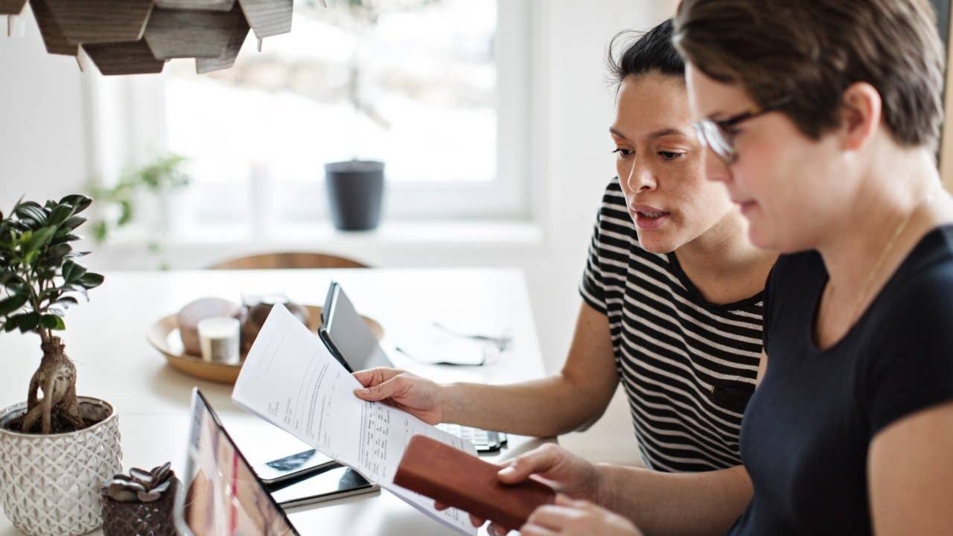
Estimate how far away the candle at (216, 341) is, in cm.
163.4
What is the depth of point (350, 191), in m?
2.883
